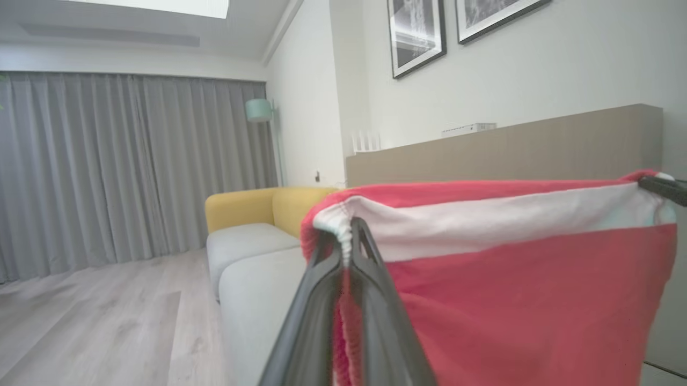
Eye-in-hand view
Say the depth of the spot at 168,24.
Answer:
The depth is 258 cm.
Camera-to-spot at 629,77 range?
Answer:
Depth: 79 cm.
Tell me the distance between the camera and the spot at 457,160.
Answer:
Maybe 110 cm.
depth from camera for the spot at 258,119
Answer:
It's about 308 cm away.
